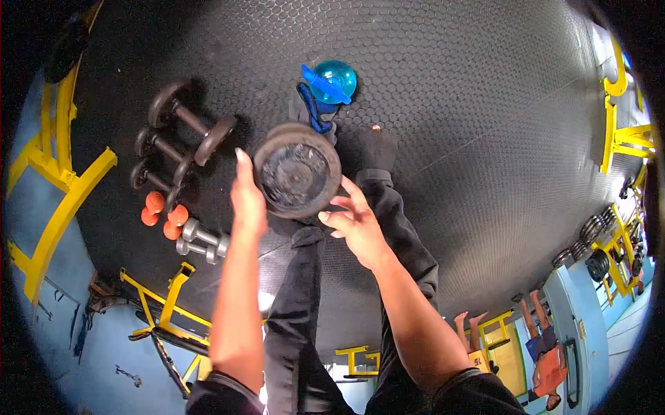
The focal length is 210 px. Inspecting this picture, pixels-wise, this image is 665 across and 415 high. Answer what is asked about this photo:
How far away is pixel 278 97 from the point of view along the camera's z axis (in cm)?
44.8

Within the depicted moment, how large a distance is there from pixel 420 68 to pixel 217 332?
24.99 inches

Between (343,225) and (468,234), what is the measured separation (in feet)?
2.508

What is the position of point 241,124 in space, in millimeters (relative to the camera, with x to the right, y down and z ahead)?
(-245, -226, 494)

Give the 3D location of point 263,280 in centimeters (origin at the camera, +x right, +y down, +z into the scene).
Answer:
(-38.6, 38.6, 107.5)

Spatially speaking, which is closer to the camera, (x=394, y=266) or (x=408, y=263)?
(x=394, y=266)

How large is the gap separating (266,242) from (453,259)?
2.941 ft

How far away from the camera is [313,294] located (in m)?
0.565

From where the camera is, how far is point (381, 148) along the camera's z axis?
53.5cm

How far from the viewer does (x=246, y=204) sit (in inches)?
10.85

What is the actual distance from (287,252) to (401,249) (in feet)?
1.840

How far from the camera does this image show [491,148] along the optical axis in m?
0.508

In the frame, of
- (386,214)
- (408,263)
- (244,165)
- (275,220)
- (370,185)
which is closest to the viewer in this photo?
(244,165)

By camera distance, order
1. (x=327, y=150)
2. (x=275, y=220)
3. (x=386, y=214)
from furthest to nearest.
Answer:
(x=275, y=220), (x=386, y=214), (x=327, y=150)

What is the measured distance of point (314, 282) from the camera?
0.595 meters

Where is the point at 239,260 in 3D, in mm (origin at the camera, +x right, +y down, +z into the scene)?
(-132, 69, 270)

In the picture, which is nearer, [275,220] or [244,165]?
[244,165]

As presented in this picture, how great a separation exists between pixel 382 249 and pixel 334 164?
0.142 m

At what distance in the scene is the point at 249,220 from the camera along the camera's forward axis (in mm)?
279

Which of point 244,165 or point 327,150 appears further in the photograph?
point 327,150

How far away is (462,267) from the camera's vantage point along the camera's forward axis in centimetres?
101.4

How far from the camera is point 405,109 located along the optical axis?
46.1 centimetres

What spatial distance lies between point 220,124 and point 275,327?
1.610ft
